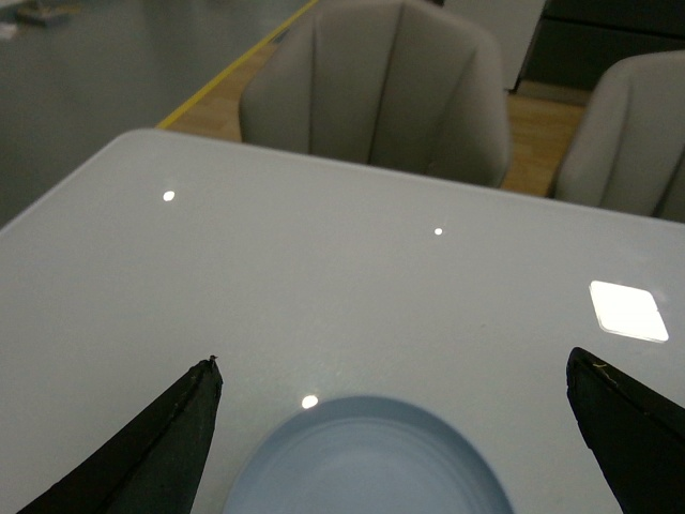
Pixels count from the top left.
Prompt: Estimate the distance between the camera and the point at (659,429). Tell me briefly.
Response: Estimated at 7.4 cm.

Prompt: Estimate the distance between the camera and the point at (186,488). Tell me briefly.
Response: Estimated at 9.0 cm.

Prompt: Estimate the distance between the camera and the point at (161,263). Tell me briefly.
Response: Estimated at 47.4 cm.

Prompt: Estimate the distance between the camera and the point at (117,474). Tell me briefly.
Response: Estimated at 6.4 cm.

Prompt: Estimate the distance between the camera and the point at (197,440). Tell me briefly.
Response: Estimated at 9.1 cm.

Prompt: Estimate the distance between the camera and the point at (283,367). Tell me briefly.
Response: Estimated at 38.3 cm.

